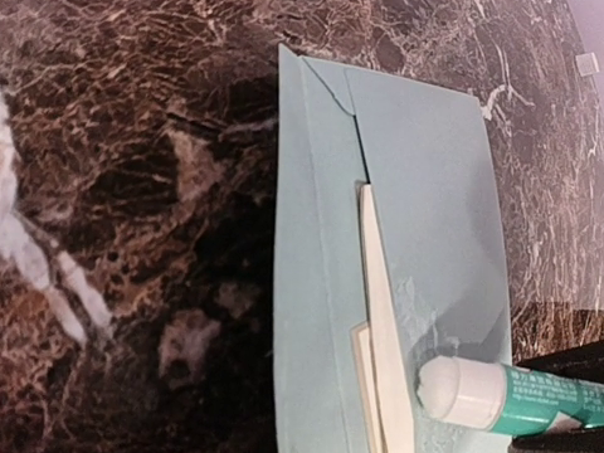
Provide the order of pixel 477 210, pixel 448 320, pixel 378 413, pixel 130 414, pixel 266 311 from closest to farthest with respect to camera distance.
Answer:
pixel 130 414 < pixel 266 311 < pixel 378 413 < pixel 448 320 < pixel 477 210

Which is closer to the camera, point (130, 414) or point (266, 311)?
point (130, 414)

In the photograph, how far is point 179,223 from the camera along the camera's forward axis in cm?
8.3

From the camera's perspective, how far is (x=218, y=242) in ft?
0.289

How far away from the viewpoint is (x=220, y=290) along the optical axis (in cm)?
8.7

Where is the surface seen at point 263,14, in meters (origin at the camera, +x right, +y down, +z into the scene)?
(-0.009, -0.055, 0.102)

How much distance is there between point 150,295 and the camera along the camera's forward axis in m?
0.077

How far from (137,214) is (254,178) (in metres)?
0.029

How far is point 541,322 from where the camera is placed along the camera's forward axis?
21.9 centimetres

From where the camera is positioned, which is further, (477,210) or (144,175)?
(477,210)

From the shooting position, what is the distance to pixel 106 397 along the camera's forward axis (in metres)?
0.069

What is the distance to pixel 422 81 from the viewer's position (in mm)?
149

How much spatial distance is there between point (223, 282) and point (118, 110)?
4.1 centimetres

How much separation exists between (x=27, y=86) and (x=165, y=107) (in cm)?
2.8

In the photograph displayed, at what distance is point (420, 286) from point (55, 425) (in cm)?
10.9

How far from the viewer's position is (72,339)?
6.6 cm

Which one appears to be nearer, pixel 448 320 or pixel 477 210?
pixel 448 320

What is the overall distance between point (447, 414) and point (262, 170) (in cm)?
9.0

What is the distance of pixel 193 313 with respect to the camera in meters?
0.083

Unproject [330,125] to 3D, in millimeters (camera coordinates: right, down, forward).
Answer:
(8, -27, 114)

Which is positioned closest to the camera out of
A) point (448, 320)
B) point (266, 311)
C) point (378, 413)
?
point (266, 311)

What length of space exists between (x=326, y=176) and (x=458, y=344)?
0.272ft

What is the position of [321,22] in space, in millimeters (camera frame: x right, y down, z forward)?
(6, -59, 116)
